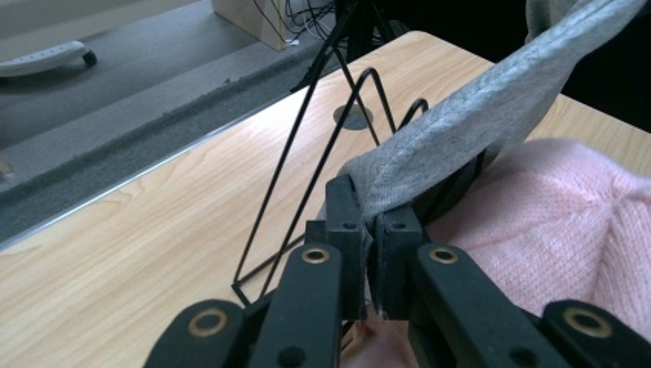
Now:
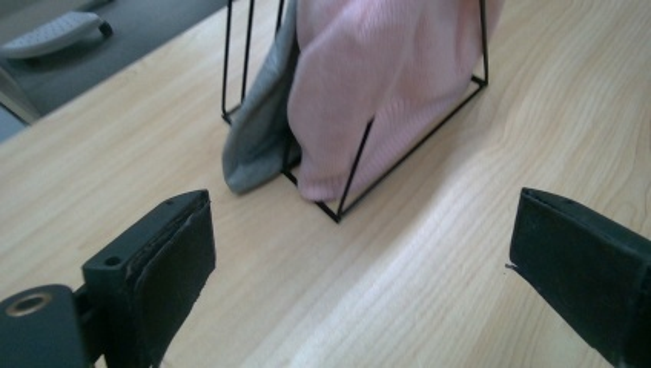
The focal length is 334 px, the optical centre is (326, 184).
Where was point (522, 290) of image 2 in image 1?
out of view
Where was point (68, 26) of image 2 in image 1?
[48, 51]
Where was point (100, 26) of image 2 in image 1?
[84, 55]
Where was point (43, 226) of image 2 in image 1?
out of view
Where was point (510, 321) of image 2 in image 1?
out of view
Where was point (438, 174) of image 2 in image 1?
out of view
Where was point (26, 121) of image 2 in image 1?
out of view
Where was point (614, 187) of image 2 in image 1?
out of view
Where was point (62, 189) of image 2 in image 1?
out of view
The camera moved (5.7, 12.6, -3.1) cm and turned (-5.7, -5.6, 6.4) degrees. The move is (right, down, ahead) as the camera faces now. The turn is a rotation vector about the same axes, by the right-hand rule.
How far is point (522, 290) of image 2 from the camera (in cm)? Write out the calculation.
Match in image 1: out of view, so can't triangulate
Depth ≈ 20.7 cm
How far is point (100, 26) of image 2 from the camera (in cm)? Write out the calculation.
Match in image 1: (84, 55)
Lens distortion: small
With the camera's turn undone = (84, 55) rotated by (5.7, 5.6, -6.4) degrees = (109, 51)
Disparity in y = 51 - 26 = 25 px
Pixels from centre = 51 - 184 = -133 px
Depth = (focal length · move down - pixels from centre · move ahead) / disparity = (334 · 12.6 - (-133) · (-3.1)) / 25 = (4208.4 - 412.3) / 25 = 3796.1 / 25 = 151.8 cm
